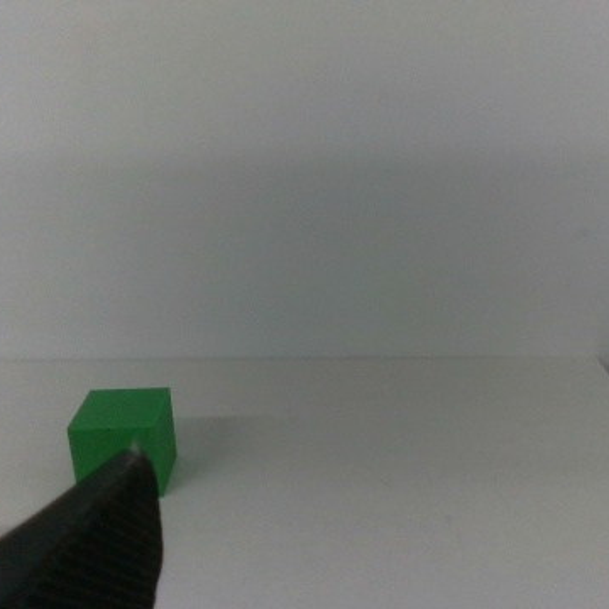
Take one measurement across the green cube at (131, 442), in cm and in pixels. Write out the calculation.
Actual span ≈ 6.5 cm
Edge pixels: (70, 442), (175, 442)
Span in the image = 175 − 70 = 105 px
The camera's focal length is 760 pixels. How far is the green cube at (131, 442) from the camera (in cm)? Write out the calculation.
Distance = focal length × actual span / span in the image = 760 × 6.5 / 105 = 47.0 cm
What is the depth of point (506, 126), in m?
0.593
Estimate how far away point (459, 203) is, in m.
0.616
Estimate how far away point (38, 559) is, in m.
0.083
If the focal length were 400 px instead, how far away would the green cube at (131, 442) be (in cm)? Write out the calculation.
Distance = focal length × actual span / span in the image = 400 × 6.5 / 105 = 24.8 cm
